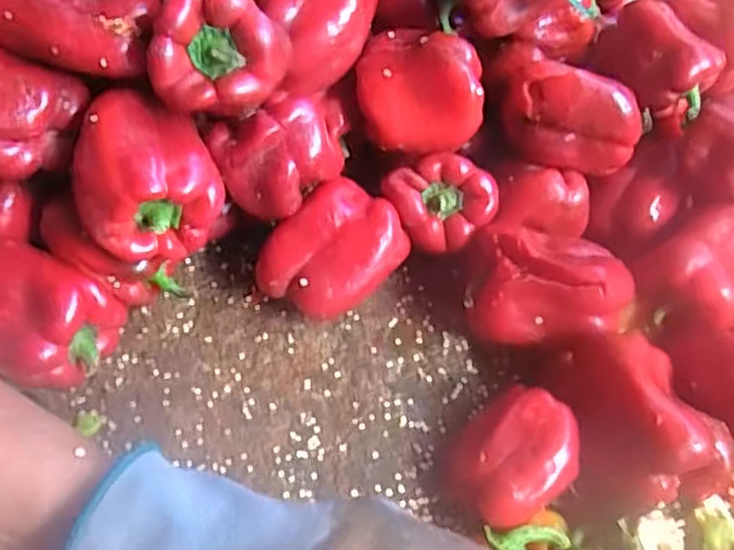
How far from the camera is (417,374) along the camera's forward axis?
494 millimetres

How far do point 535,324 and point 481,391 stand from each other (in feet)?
0.216

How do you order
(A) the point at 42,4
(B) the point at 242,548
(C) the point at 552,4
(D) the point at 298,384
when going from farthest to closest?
(D) the point at 298,384 > (C) the point at 552,4 > (A) the point at 42,4 > (B) the point at 242,548

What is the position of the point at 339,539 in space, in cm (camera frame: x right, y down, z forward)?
(-0.9, 8.8, 24.1)

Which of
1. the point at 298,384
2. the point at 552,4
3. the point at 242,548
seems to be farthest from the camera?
the point at 298,384

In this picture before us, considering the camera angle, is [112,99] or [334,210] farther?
[334,210]

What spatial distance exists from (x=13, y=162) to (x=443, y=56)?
0.878 ft

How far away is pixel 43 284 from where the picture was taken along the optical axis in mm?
440

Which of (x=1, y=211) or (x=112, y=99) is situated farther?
(x=1, y=211)

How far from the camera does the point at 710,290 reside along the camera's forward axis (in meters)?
0.428

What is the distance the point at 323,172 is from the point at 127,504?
0.858 ft

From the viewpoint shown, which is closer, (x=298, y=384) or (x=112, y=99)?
(x=112, y=99)

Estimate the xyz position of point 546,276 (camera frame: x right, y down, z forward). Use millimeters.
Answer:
(108, 1, 437)

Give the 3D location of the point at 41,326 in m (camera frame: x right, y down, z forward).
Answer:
(-0.195, 0.031, 0.436)

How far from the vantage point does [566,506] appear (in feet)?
1.484

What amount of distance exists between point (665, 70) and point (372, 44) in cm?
18.3

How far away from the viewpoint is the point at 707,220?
0.442 meters

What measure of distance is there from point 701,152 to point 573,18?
115 millimetres

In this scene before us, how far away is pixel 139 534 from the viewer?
0.237 metres

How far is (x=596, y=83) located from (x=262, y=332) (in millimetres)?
270

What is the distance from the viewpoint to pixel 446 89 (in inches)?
17.70

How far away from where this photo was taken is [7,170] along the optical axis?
0.440 meters

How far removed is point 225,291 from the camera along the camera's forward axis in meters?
0.520
